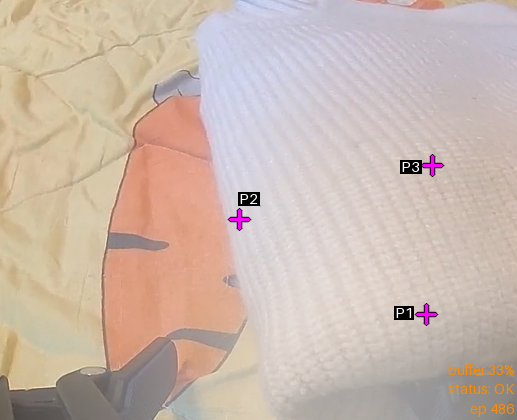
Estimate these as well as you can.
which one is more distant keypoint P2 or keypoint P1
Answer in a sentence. Keypoint P2 lies farther out.
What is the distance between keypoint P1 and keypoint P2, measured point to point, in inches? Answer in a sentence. That's roughly 2.3 inches.
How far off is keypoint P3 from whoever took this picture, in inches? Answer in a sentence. Keypoint P3 sits about 4.7 inches away.
